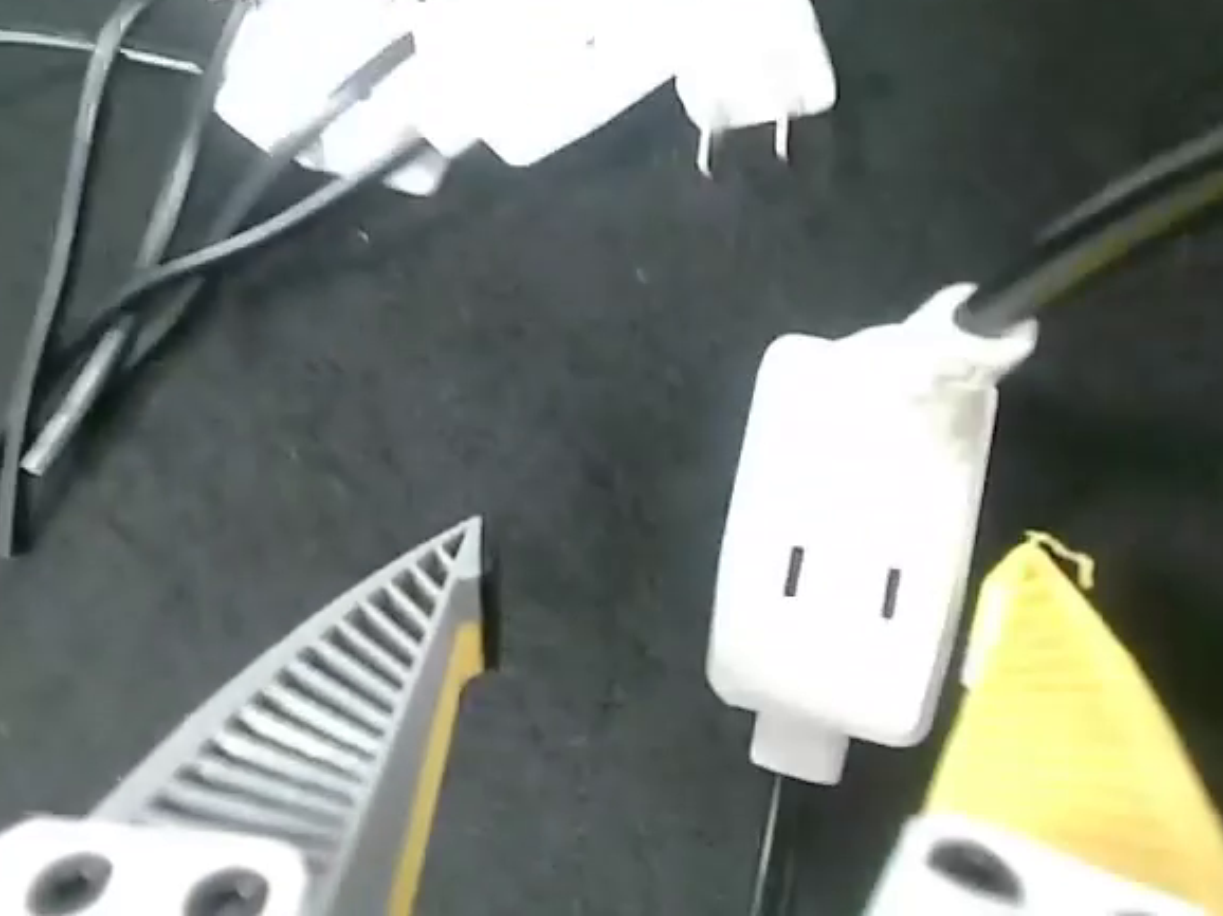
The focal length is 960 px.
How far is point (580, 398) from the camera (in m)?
0.16
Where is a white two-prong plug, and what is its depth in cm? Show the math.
Pixel: (756, 68)
Edge pixels: (688, 51), (815, 21)
Size in the image = √((815 - 688)² + (51 - 21)²) = 130 px
True size ≈ 2.1 cm
Distance = focal length × true size / size in the image = 960 × 2.1 / 130 = 15.5 cm
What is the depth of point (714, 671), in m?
0.13
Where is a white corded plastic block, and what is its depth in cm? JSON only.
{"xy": [864, 460], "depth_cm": 12.9}
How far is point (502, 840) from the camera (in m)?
0.15
